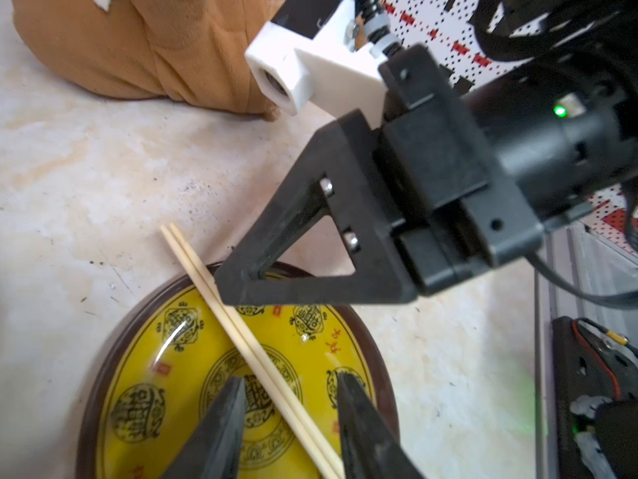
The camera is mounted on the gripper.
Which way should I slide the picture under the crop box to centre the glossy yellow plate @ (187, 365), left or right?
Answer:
right
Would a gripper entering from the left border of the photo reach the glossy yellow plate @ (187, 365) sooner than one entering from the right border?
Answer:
yes
